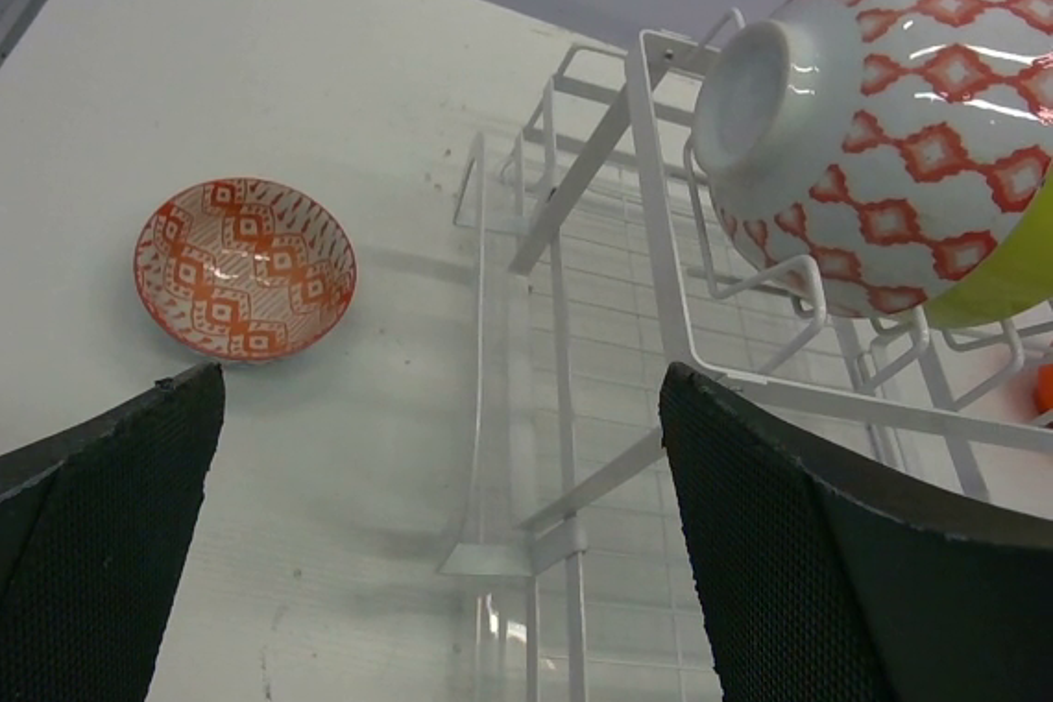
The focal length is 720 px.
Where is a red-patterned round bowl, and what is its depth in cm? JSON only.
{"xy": [242, 261], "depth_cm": 44.1}
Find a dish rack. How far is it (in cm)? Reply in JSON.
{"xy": [606, 279], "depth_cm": 54.2}
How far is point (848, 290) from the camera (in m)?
0.217
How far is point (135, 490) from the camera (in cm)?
11.1
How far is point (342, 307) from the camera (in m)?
0.399
